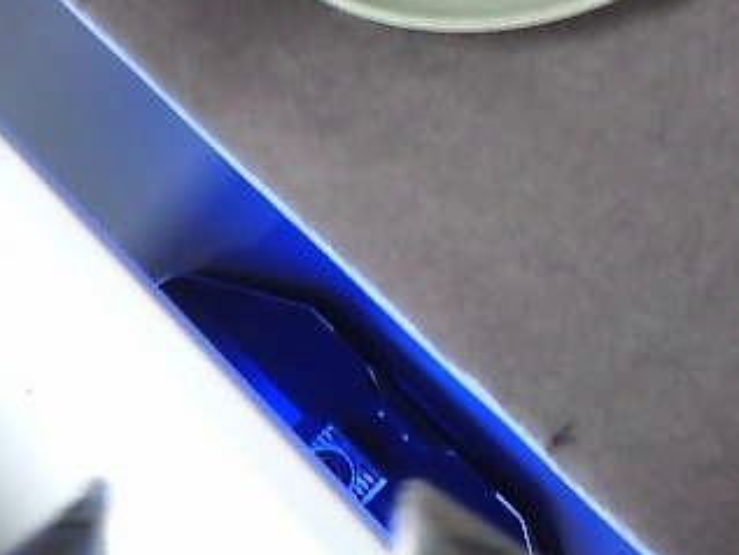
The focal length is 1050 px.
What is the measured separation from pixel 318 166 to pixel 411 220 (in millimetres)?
36

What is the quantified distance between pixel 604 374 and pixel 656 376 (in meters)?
0.014

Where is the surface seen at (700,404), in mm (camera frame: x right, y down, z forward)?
(93, 36, 309)

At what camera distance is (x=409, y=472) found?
93.1 centimetres

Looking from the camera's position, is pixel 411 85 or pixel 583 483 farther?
pixel 411 85

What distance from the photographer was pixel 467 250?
0.329 meters

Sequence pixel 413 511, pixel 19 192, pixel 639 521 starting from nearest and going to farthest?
pixel 413 511 → pixel 639 521 → pixel 19 192

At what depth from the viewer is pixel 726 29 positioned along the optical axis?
32.4cm

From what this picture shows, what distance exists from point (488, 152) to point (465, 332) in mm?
56

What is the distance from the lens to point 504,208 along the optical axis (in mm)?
328

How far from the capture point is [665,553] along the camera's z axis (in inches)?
12.01

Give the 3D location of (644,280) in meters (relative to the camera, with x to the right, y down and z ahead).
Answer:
(0.080, 0.001, 0.317)

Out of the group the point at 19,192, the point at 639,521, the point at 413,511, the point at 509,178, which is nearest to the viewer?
the point at 413,511

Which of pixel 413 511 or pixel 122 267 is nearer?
pixel 413 511

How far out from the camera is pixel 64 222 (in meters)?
0.352

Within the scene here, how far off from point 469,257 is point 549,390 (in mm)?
47

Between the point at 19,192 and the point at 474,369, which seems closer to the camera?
the point at 474,369

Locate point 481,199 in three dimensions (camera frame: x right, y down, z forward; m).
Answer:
(0.034, -0.024, 0.330)

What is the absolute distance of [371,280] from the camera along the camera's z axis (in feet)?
1.091

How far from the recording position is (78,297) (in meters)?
0.347

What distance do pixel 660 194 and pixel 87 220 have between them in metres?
0.186

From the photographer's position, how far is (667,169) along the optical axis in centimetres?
32.1

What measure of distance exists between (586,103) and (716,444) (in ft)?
0.350
